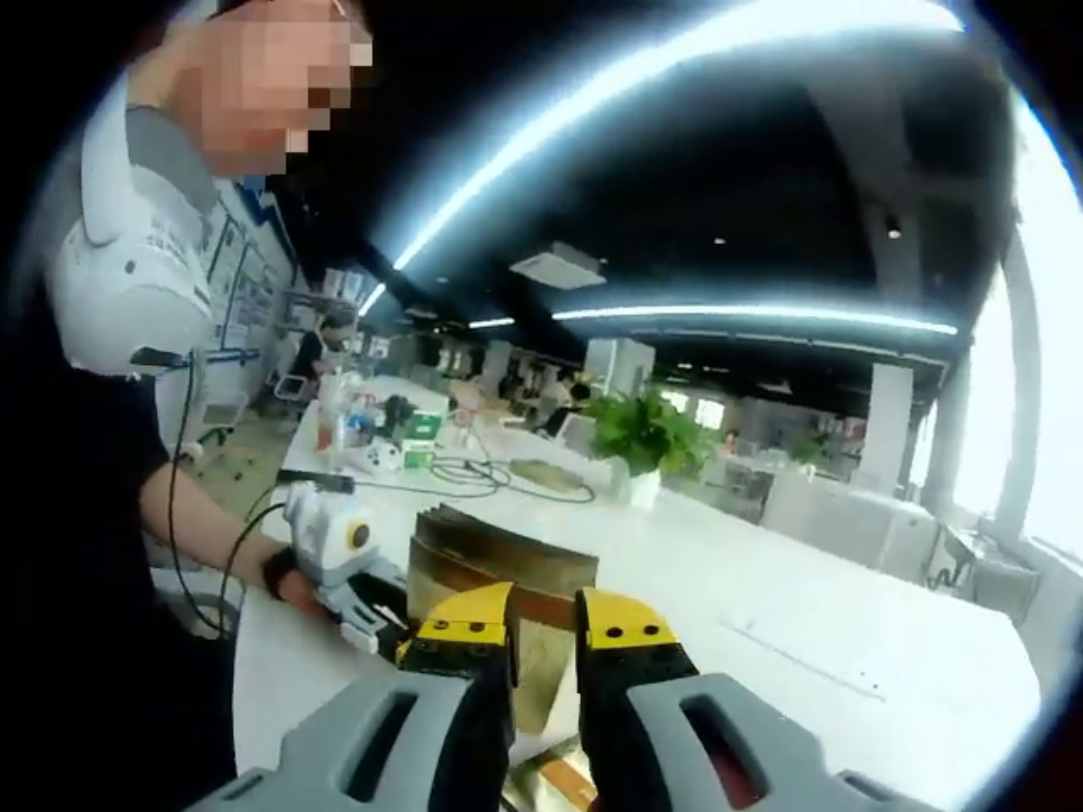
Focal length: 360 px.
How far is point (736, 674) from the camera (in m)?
0.298
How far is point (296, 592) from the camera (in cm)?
24.0
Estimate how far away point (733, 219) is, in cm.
246.8
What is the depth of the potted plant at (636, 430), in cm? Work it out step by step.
Actual size ≈ 25.2 cm
Endpoints: (610, 396), (670, 474)
Apparent size = √((670 − 610)² + (474 − 396)²) = 98 px
Distance = focal length × actual size / apparent size = 360 × 25.2 / 98 = 92.6 cm
